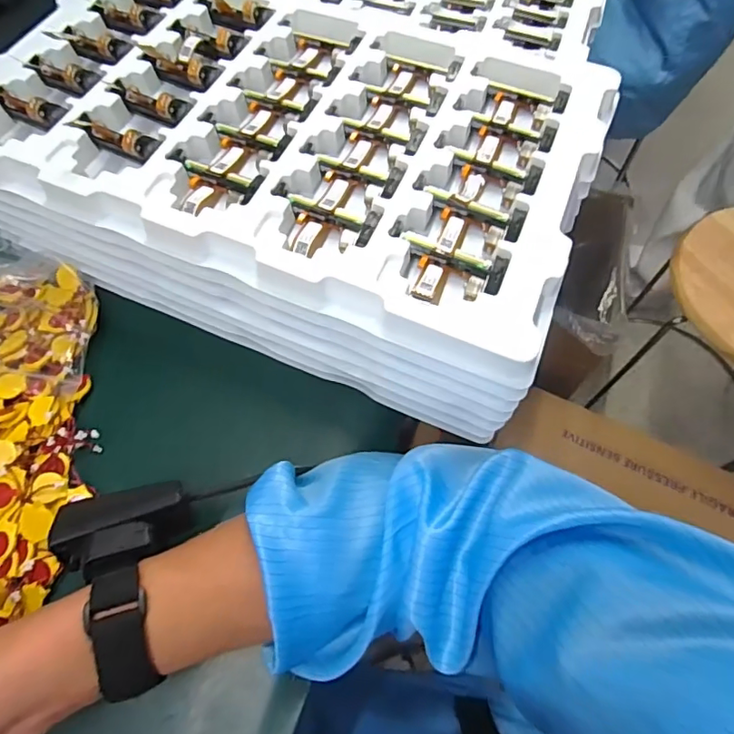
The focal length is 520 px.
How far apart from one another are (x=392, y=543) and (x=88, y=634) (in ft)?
0.487

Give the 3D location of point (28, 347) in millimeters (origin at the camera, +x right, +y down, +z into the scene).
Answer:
(-255, -18, 386)

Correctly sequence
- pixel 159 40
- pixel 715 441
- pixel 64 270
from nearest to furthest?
pixel 159 40 < pixel 64 270 < pixel 715 441

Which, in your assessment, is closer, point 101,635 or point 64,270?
point 101,635

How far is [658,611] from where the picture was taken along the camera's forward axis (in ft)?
0.682

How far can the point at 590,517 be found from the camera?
25.0cm

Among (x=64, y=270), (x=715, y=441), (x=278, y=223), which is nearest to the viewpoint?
(x=278, y=223)

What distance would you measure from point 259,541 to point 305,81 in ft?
1.014

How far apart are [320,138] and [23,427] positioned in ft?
0.946

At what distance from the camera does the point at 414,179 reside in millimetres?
307

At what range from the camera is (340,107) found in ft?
1.115

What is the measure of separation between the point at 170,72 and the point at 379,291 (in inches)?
9.56

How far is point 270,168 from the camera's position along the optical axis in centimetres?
31.0

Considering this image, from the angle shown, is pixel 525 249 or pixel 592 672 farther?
pixel 525 249

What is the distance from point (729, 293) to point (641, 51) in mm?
438

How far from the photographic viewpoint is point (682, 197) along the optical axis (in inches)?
40.09

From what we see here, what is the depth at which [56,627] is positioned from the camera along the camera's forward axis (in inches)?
10.00

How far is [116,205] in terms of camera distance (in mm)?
305

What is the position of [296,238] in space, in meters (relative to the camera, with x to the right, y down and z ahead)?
(-0.042, -0.078, 0.300)

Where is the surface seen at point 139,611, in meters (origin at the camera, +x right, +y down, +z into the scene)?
(-0.111, 0.115, 0.267)

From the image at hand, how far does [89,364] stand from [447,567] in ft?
0.947

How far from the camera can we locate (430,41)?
1.180ft
